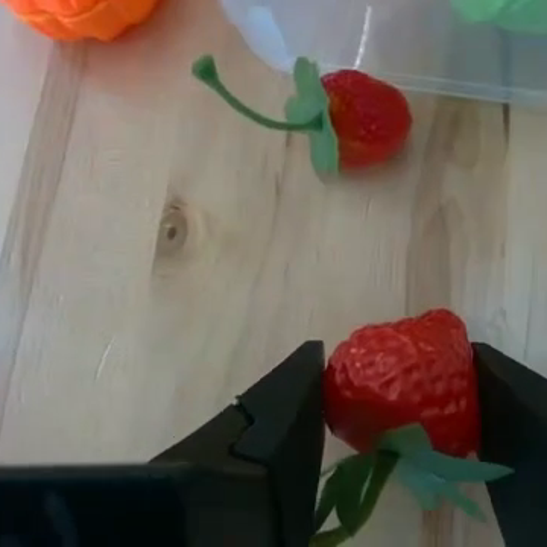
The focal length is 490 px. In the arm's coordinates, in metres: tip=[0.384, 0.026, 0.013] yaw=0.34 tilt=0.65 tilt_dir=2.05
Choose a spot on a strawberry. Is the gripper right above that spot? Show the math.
Strawberry: at (347, 108)
Spot straight below the gripper: (394, 365)
Gap right in the picture ≈ -0.009 m
Gap up in the picture ≈ 0.057 m
Picture right, in the arm's axes = (cos(yaw), sin(yaw)) = (cos(0.34), sin(0.34)) = (0.943, 0.333)
Picture up, in the arm's axes = (-sin(yaw), cos(yaw)) = (-0.333, 0.943)
Move = gap right × picture right + gap up × picture up = -0.009 × (0.943, 0.333) + 0.057 × (-0.333, 0.943) = (-0.027, 0.051) m
Goal = tip + move = (0.384, 0.026) + (-0.027, 0.051) = (0.357, 0.077) m
Distance to move = √((-0.027)² + 0.051²) = 0.058 m
Lined up (within 0.02 m)? 0.058 ≥ 0.02, so no
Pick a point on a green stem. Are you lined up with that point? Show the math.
Green stem: at (383, 462)
Spot straight below the gripper: (394, 365)
Gap right in the picture ≈ -0.003 m
Gap up in the picture ≈ -0.019 m
Picture right, in the arm's axes = (cos(yaw), sin(yaw)) = (cos(0.34), sin(0.34)) = (0.943, 0.333)
Picture up, in the arm's axes = (-sin(yaw), cos(yaw)) = (-0.333, 0.943)
Move = gap right × picture right + gap up × picture up = -0.003 × (0.943, 0.333) + (-0.019) × (-0.333, 0.943) = (0.003, -0.019) m
Goal = tip + move = (0.384, 0.026) + (0.003, -0.019) = (0.387, 0.007) m
Distance to move = √(0.003² + (-0.019)²) = 0.019 m
Lined up (within 0.02 m)? 0.019 < 0.02, so yes
